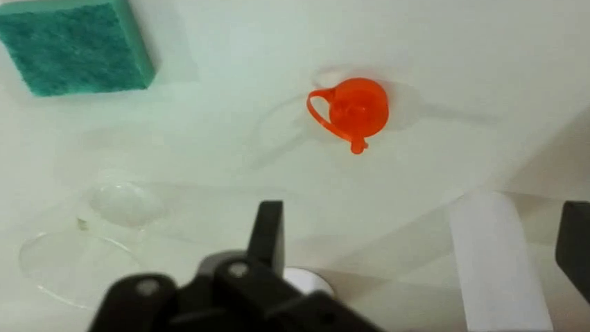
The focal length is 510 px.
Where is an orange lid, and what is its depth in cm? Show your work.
Location: (358, 96)
Edge pixels: (329, 130), (373, 80)
Span in pixels = √((373 − 329)² + (130 − 80)²) = 67 px
True span ≈ 4.8 cm
Depth = focal length × true span / span in pixels = 510 × 4.8 / 67 = 36.5 cm
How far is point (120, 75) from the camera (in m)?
0.333
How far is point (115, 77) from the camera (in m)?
0.334
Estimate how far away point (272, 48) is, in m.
0.335
